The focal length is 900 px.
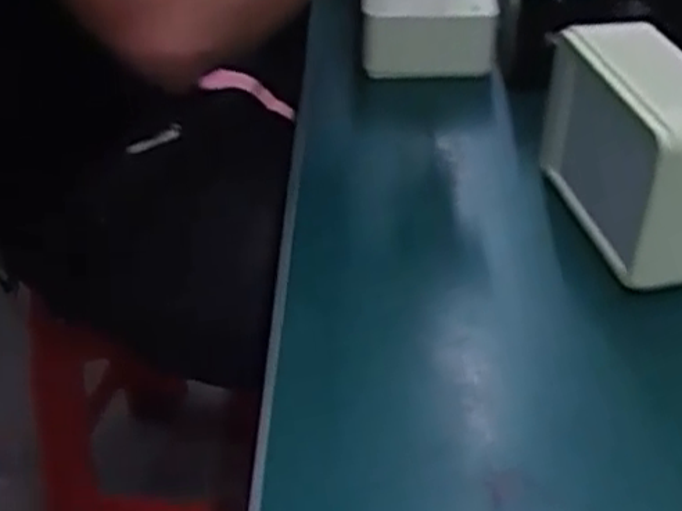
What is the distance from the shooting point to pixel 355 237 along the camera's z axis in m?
0.65

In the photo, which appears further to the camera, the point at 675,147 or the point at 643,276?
the point at 643,276

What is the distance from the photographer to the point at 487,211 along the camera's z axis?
67.6 cm

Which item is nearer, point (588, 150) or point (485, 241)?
point (588, 150)

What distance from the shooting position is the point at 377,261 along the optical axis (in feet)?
2.15

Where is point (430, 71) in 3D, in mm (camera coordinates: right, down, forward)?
(73, -151, 736)

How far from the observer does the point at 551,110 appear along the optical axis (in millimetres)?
614

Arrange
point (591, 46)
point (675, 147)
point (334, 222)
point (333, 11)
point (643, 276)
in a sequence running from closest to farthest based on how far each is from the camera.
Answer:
1. point (675, 147)
2. point (643, 276)
3. point (591, 46)
4. point (334, 222)
5. point (333, 11)

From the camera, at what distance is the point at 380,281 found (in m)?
0.66

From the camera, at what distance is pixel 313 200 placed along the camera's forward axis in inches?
25.29

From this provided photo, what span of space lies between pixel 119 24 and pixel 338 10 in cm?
19.9

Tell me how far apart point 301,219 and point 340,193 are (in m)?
0.04

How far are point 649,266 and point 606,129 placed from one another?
0.10 m

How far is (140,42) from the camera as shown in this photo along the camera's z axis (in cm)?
62.4

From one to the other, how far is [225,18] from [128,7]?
0.07 meters

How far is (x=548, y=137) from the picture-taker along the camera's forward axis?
2.039 ft

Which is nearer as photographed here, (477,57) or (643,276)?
(643,276)

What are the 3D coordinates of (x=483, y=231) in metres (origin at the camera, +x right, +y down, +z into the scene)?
(0.105, -0.018, 0.673)

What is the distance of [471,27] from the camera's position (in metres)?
0.73

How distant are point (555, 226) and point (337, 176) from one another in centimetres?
15.9

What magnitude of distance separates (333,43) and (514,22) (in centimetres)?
14.9

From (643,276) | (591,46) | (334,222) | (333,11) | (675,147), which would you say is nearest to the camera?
(675,147)

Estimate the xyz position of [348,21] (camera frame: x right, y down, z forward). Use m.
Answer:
(0.006, -0.196, 0.748)
